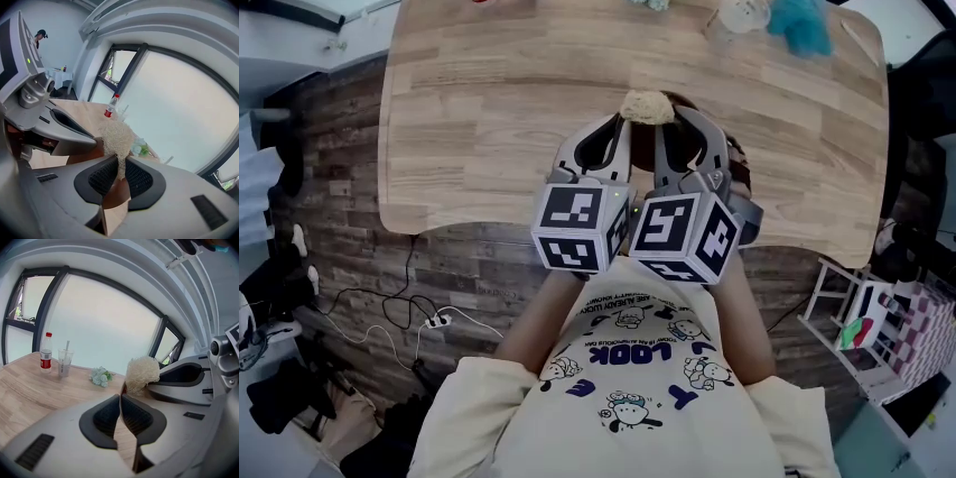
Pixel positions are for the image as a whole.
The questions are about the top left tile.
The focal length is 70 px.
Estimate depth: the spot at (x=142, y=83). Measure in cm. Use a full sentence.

The depth of the spot at (x=142, y=83) is 89.4 cm.

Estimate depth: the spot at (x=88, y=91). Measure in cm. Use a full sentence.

The depth of the spot at (x=88, y=91) is 163.4 cm.

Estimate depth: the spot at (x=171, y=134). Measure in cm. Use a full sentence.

The depth of the spot at (x=171, y=134) is 69.3 cm.

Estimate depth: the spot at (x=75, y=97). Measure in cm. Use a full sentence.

The depth of the spot at (x=75, y=97) is 180.7 cm.

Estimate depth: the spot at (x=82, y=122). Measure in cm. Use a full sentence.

The depth of the spot at (x=82, y=122) is 42.5 cm.

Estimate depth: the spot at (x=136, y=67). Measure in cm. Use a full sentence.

The depth of the spot at (x=136, y=67) is 90.8 cm.

